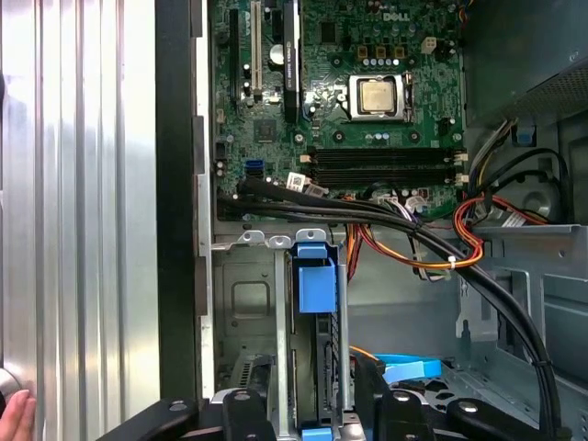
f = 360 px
What's the depth to the disk at (316, 354)?
=> about 21.2 centimetres
What distance is the metal drive cage at (243, 302) from the camera at?
=> about 35.9 centimetres
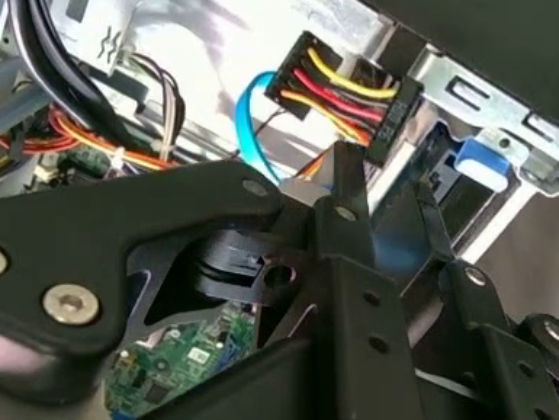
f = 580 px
What's the depth to the black power connector at (394, 122)?
=> about 14.8 centimetres
What distance is the point at (254, 239) from the camera at?
=> about 11.0 centimetres
